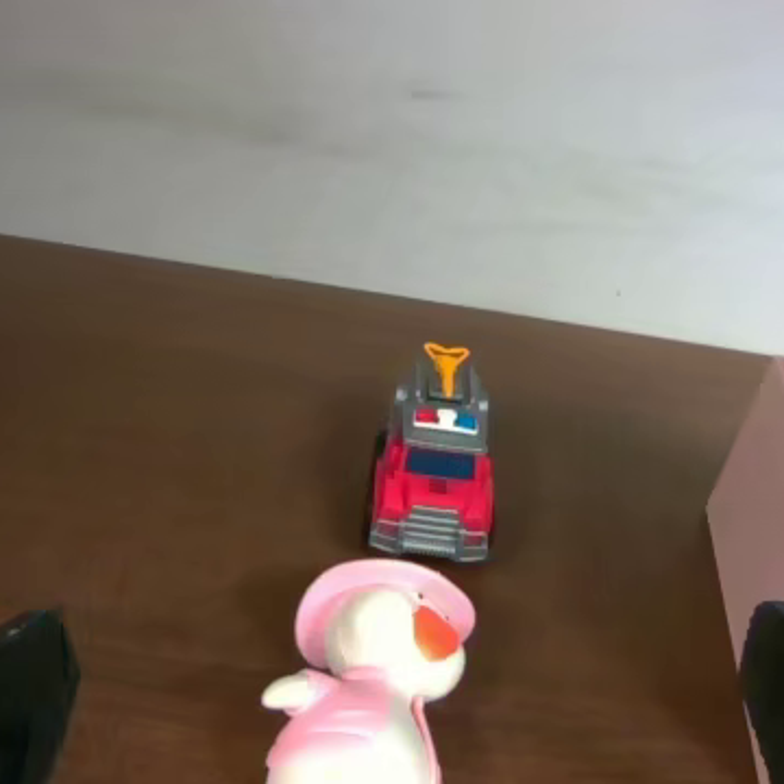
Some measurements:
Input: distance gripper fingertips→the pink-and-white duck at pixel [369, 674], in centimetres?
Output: 14.9 cm.
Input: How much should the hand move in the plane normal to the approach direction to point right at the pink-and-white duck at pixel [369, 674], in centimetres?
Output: Left by 1.4 cm, then down by 11.2 cm.
